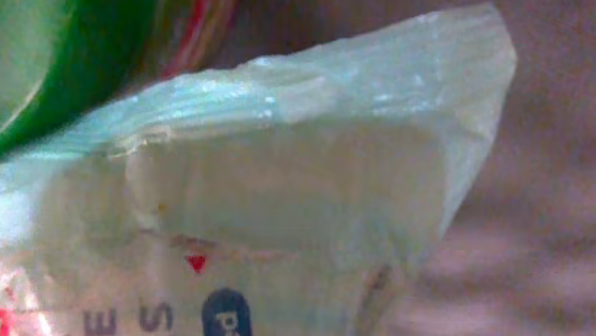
Input: How far away does point (492, 188) sit from the point where this was shot?
Output: About 5.7 inches.
Input: Kindly provide the distance between point (426, 0) and point (588, 255).
Output: My estimate is 3.5 inches.
Input: How far away does point (342, 5) sit from the point where this was shot?
Output: About 5.2 inches from the camera.
Input: Find out if point (588, 255) is farther than 10 inches from the camera
Output: No.
Input: Tell me the distance between the camera and point (557, 80).
Output: Its depth is about 5.2 inches.
Input: Can you estimate how far point (557, 80) is from point (492, 188)?
Output: Straight line: 1.3 inches.
